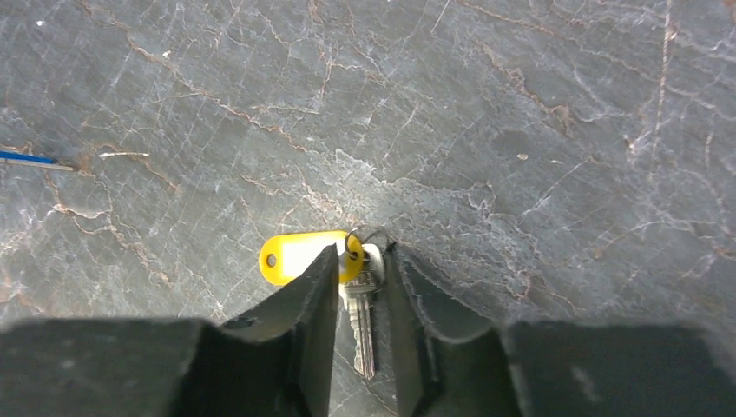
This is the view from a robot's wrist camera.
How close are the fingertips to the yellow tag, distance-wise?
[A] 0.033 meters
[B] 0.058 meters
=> A
